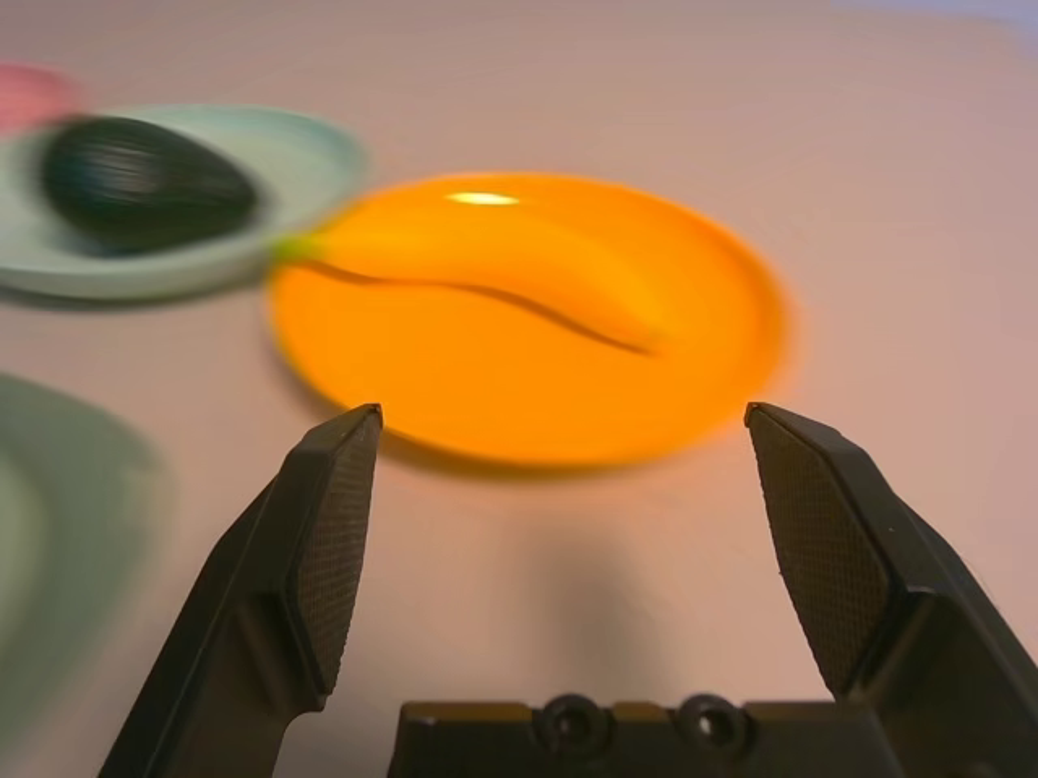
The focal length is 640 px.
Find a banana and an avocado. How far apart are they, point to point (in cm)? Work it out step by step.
Banana: pixel (510, 252), depth ~ 28.3 cm
Avocado: pixel (138, 187), depth ~ 27.7 cm
Gap in the image plane ~ 16.5 cm
Depth gap = 28.3 - 27.7 = 0.6 cm
Total distance = sqrt(gap in the image plane**2 + depth gap**2) = sqrt(16.5**2 + 0.6**2) = 16.5 cm
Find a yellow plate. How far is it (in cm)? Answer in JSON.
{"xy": [477, 373], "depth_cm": 22.3}
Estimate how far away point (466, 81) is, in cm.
45.4
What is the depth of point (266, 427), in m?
0.212
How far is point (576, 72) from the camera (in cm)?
47.7
